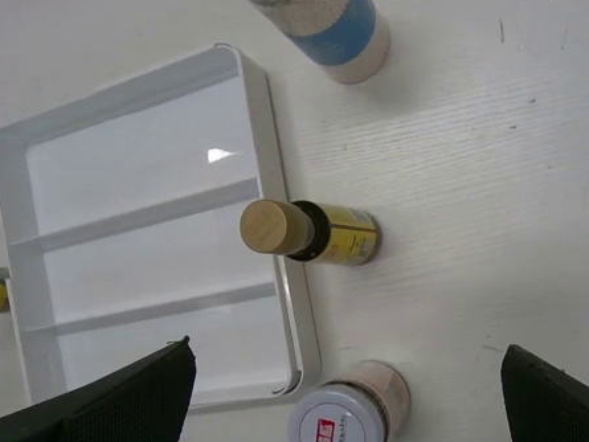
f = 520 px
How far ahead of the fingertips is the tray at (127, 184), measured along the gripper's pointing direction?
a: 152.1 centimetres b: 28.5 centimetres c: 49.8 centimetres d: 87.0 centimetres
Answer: b: 28.5 centimetres
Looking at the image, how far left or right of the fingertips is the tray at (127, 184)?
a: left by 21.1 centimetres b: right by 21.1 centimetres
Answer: a: left by 21.1 centimetres
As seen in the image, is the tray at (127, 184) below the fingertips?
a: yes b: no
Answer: b: no
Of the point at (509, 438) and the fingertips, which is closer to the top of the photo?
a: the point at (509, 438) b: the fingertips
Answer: b: the fingertips
